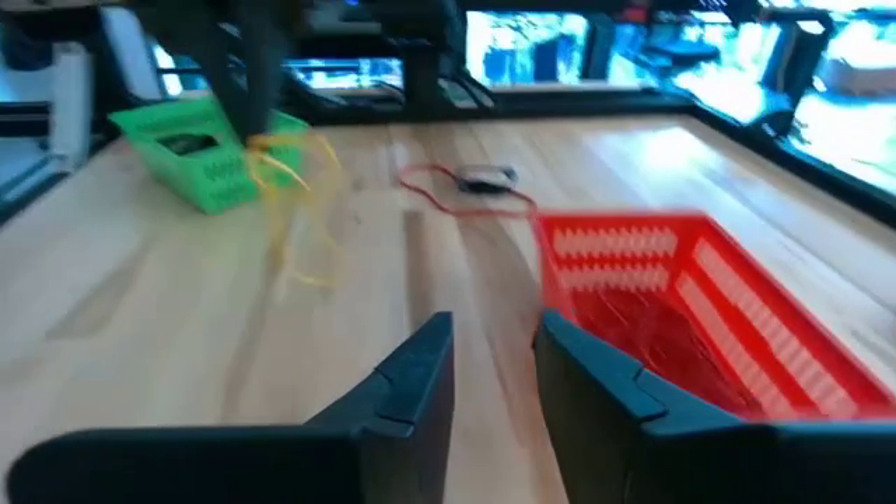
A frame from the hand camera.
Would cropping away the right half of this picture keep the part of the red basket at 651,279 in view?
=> no
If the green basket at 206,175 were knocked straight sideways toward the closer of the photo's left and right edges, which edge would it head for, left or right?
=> left
